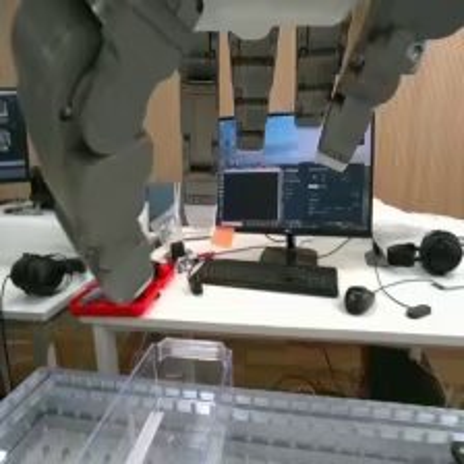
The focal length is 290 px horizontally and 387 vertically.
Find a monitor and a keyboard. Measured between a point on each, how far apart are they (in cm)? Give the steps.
Monitor: pixel (13, 139), depth ~ 131.9 cm
Keyboard: pixel (315, 280), depth ~ 83.2 cm
Gap across the image ~ 134.7 cm
Depth gap = 131.9 - 83.2 = 48.7 cm
Total distance = sqrt(gap across the image**2 + depth gap**2) = sqrt(134.7**2 + 48.7**2) = 143.2 cm
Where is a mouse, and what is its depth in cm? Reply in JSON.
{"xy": [359, 301], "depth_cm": 68.7}
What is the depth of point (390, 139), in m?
2.300
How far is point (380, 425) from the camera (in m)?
0.329
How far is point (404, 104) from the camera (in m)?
2.258
